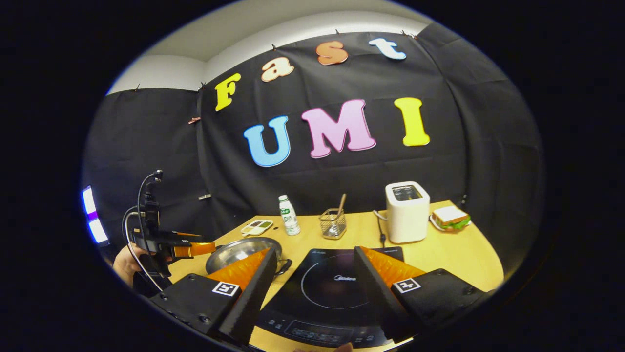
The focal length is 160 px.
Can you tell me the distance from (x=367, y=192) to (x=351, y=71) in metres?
0.829

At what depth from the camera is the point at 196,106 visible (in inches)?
39.03

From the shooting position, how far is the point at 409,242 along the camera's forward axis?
41.5 cm

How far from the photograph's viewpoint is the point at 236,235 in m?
0.731

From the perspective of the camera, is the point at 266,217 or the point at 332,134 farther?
the point at 266,217

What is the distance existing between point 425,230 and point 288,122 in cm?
91.5

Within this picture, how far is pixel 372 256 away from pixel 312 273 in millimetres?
298

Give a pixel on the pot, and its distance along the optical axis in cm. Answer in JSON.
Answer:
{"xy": [234, 253], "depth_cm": 47.7}

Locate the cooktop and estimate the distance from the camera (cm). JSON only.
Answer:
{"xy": [332, 288], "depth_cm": 26.7}

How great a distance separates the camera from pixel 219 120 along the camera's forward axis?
38.02 inches

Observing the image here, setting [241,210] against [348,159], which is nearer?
[348,159]

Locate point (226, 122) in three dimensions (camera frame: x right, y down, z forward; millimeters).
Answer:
(-641, -473, 957)

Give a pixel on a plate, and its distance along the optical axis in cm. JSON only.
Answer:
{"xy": [438, 225], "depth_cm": 40.9}

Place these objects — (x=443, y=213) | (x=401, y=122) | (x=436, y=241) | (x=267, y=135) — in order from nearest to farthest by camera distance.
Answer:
(x=436, y=241) → (x=443, y=213) → (x=401, y=122) → (x=267, y=135)

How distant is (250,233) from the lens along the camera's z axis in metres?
0.720

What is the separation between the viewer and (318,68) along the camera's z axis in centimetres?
74.1

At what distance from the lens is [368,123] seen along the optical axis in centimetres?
76.9

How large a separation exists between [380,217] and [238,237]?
2.362 ft

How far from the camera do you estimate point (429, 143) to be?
2.291ft

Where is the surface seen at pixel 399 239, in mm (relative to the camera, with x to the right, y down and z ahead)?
(277, 217, 419)
